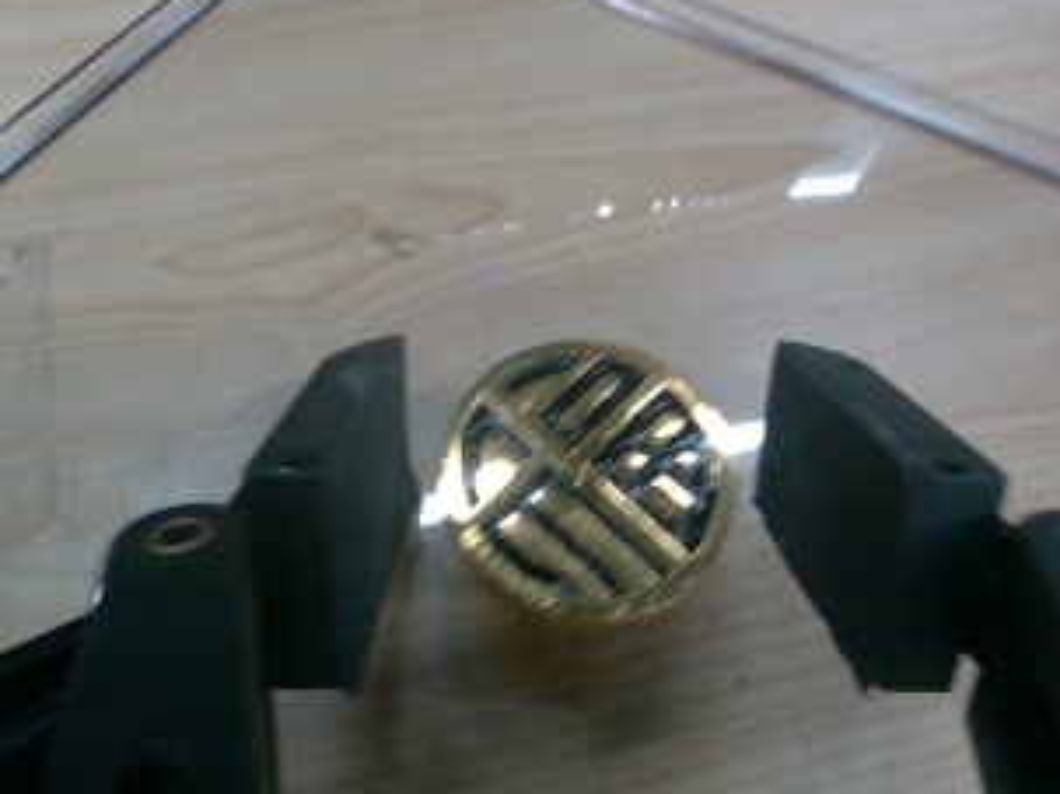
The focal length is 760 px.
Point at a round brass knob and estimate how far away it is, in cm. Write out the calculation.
Location: (589, 480)
Edge pixels: (451, 426), (721, 534)
Apparent size = sqrt((721 - 451)^2 + (534 - 426)^2) = 291 px
Real size: about 3.1 cm
Distance = focal length * real size / apparent size = 760 * 3.1 / 291 = 8.1 cm
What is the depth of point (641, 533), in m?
0.08
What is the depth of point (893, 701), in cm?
10.6
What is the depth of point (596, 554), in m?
0.08
